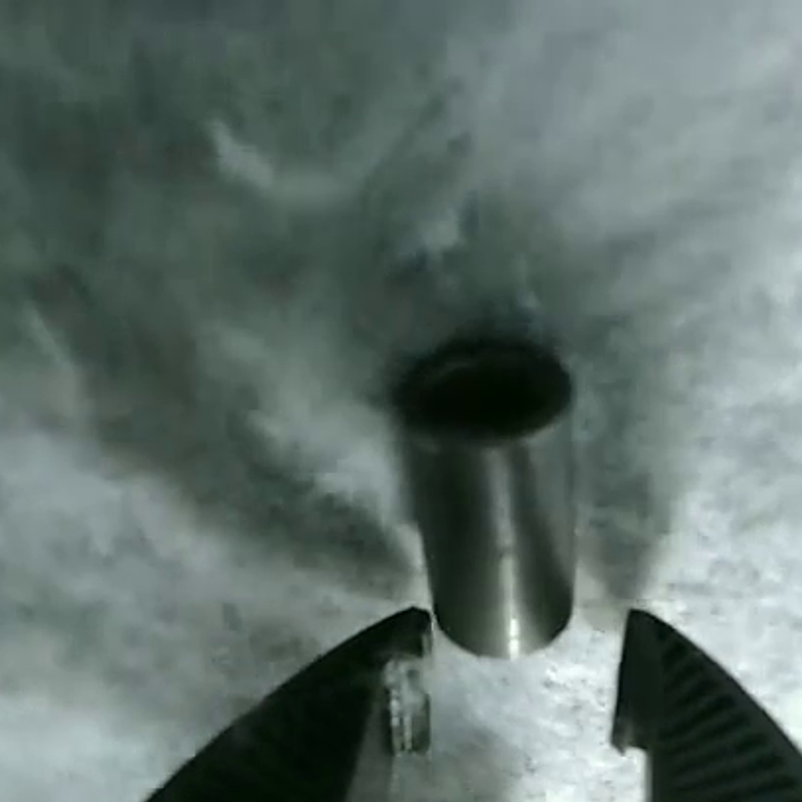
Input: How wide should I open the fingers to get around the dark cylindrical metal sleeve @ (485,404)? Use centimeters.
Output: roughly 1.8 cm
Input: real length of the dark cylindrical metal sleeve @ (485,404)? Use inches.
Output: roughly 1.5 in
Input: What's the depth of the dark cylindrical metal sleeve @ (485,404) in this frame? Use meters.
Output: roughly 0.094 m
